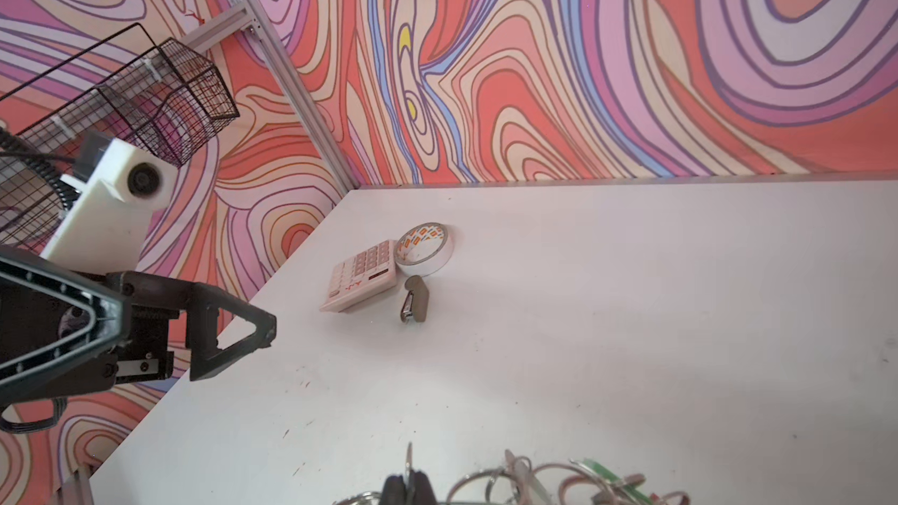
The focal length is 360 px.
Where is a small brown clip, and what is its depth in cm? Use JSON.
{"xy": [413, 300], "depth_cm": 46.7}
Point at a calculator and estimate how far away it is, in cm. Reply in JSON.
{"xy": [360, 276], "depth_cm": 55.8}
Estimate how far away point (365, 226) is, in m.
0.716
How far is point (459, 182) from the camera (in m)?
0.696
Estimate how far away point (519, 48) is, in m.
0.476
